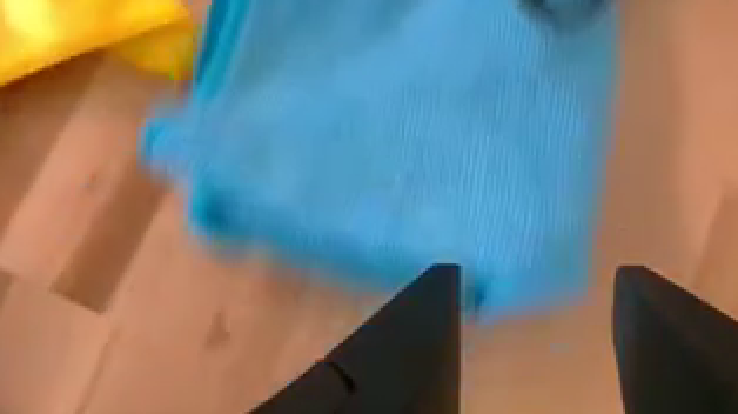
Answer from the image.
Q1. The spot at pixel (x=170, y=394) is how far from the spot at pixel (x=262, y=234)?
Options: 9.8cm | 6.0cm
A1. 6.0cm

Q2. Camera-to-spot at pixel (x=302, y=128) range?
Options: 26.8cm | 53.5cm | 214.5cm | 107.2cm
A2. 26.8cm

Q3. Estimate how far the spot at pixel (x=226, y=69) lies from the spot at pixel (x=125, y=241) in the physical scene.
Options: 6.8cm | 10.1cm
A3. 6.8cm

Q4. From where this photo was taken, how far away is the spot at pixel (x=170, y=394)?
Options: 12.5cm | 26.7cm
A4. 26.7cm

